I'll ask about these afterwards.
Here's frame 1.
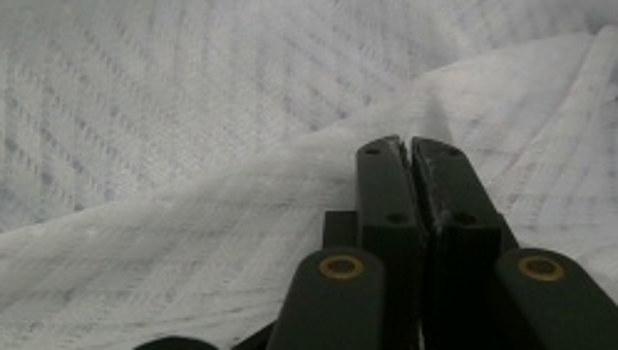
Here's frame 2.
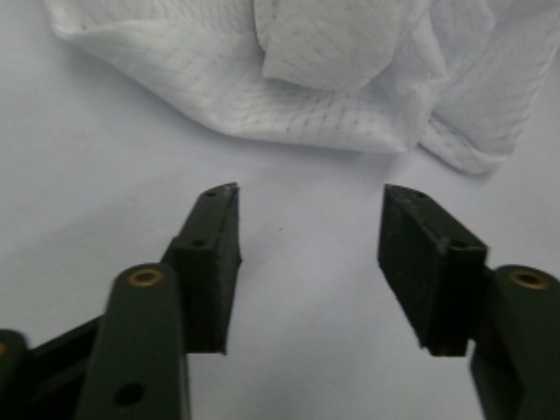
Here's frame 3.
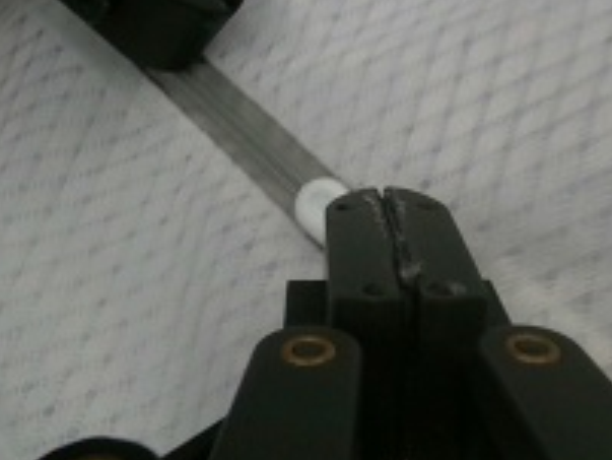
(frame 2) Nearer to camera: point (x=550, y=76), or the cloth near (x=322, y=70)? cloth near (x=322, y=70)
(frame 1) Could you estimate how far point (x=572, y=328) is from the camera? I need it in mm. 55
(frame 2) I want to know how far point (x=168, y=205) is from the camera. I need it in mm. 138
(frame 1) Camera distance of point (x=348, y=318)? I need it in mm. 61
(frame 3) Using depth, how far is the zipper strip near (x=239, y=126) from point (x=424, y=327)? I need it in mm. 85
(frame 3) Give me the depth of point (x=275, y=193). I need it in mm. 136
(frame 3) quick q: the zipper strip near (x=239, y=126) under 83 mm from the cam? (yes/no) no
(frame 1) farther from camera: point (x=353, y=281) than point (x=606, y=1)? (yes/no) no
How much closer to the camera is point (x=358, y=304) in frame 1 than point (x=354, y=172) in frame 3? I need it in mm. 71
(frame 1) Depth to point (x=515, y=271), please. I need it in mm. 67
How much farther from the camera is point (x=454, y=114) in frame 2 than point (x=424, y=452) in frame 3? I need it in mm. 99
